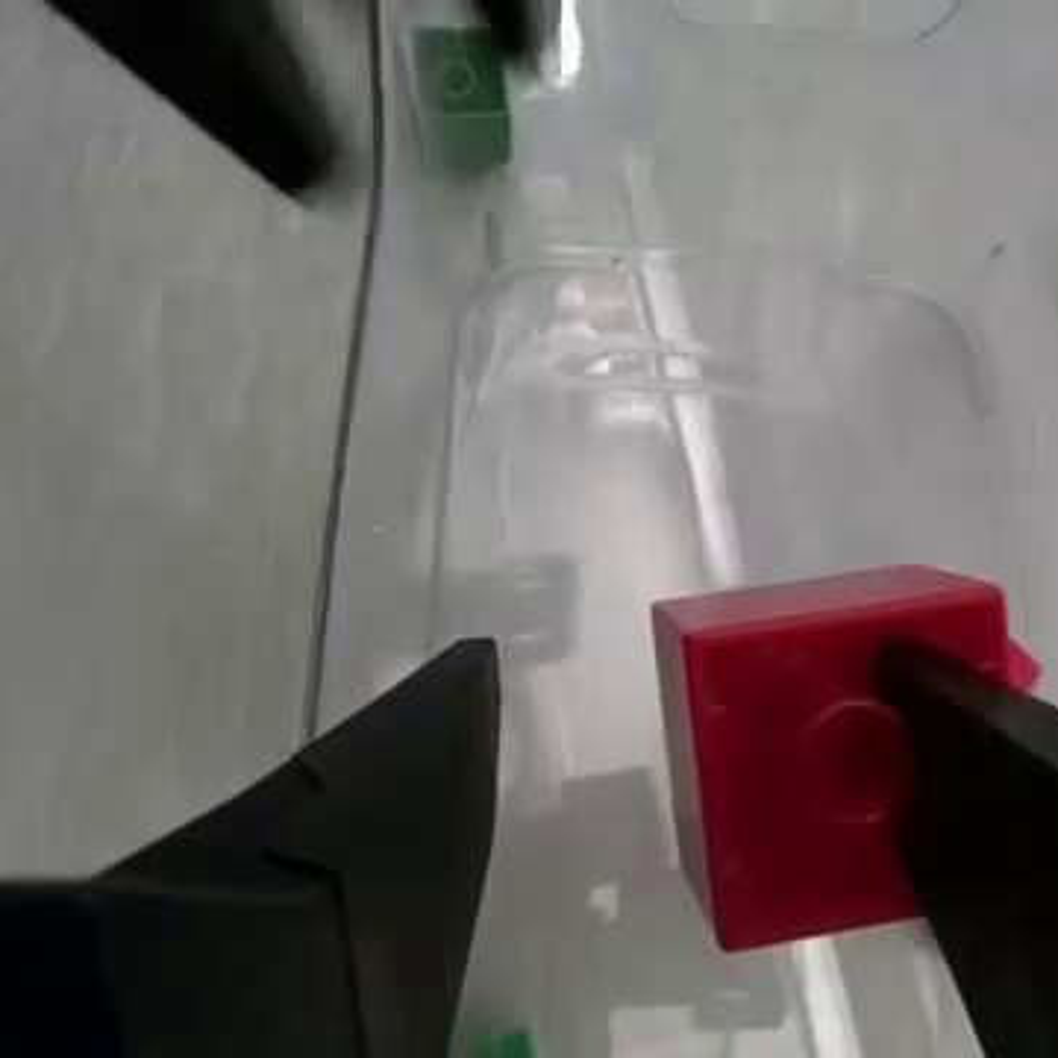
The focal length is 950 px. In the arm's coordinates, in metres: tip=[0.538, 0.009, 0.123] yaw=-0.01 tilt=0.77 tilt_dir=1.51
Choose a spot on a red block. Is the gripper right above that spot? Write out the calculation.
Red block: at (836, 750)
Where the gripper would land: (681, 693)
Error right in the picture ≈ 0.013 m
Error up in the picture ≈ -0.010 m
Picture right, in the arm's axes = (cos(yaw), sin(yaw)) = (cos(-0.01), sin(-0.01)) = (1.000, -0.010)
Picture up, in the arm's axes = (-sin(yaw), cos(yaw)) = (0.010, 1.000)
Move = error right × picture right + error up × picture up = 0.013 × (1.000, -0.010) + (-0.010) × (0.010, 1.000) = (0.013, -0.010) m
Target = tip + move = (0.538, 0.009) + (0.013, -0.010) = (0.551, -0.001) m
Distance to move = √(0.013² + (-0.010)²) = 0.016 m
Lined up (within 0.02 m)? 0.016 < 0.02, so yes
